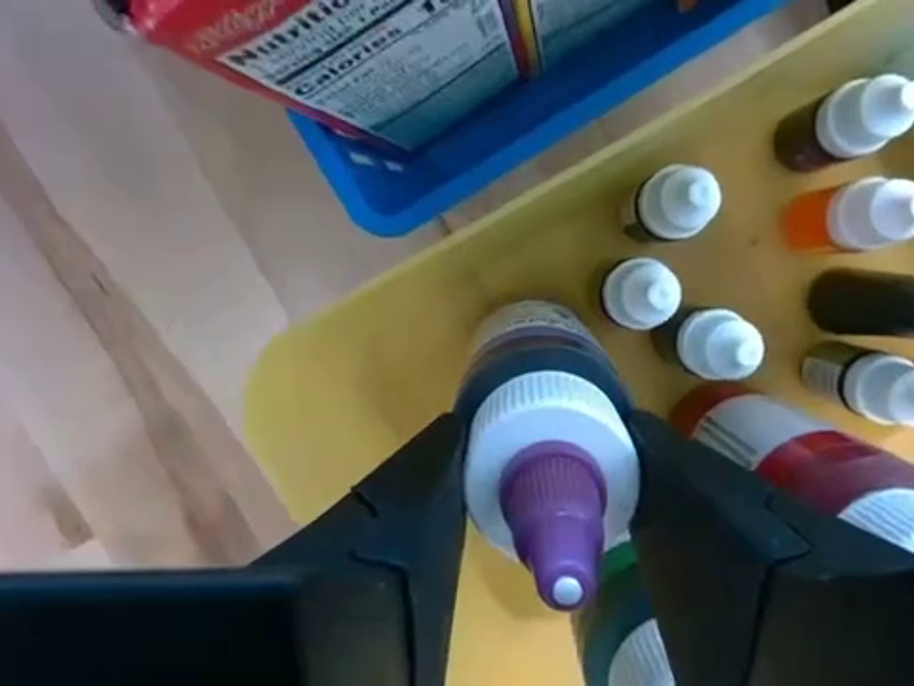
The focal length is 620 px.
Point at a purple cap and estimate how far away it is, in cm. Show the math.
Pixel: (555, 511)
Endpoints: (509, 526), (602, 526)
Apparent size = 602 - 509 = 93 px
True size ≈ 1.2 cm
Depth = focal length * true size / apparent size = 620 * 1.2 / 93 = 8.0 cm
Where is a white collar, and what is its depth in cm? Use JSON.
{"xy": [539, 410], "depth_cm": 8.7}
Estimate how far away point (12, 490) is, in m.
0.192
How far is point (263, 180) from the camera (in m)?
0.184
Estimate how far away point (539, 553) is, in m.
0.072
